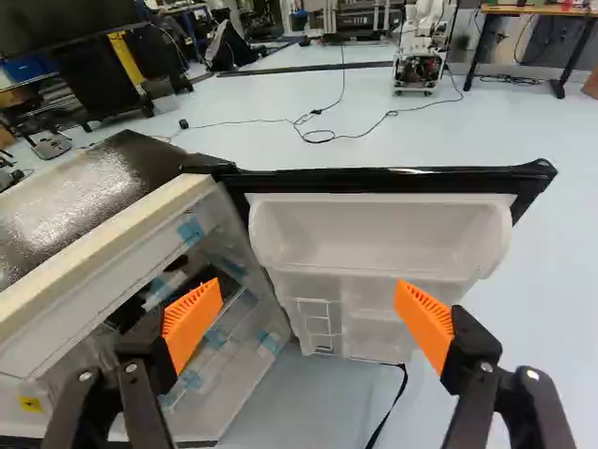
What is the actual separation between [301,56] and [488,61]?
136.63 inches

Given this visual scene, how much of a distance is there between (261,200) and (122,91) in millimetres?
3998

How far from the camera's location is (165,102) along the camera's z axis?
10.918 ft

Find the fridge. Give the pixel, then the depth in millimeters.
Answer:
(78, 212), 351 millimeters

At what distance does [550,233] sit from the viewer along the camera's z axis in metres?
1.13

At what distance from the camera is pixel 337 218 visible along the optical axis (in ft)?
1.28

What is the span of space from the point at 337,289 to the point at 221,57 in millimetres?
5419

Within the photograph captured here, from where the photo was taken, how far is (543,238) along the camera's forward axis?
1.11 meters

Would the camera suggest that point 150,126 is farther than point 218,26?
No

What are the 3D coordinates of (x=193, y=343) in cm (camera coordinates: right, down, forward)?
(-6.7, 7.5, 14.1)

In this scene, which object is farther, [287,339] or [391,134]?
[391,134]

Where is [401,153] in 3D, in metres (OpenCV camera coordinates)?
(0.863, -0.588, 1.859)

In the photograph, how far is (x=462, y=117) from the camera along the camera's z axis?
2191 mm

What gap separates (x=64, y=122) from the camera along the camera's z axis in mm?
3227

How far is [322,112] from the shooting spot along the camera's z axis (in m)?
2.68

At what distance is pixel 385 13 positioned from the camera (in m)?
4.74

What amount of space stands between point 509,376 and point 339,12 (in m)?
6.97

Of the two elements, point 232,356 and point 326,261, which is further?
point 232,356
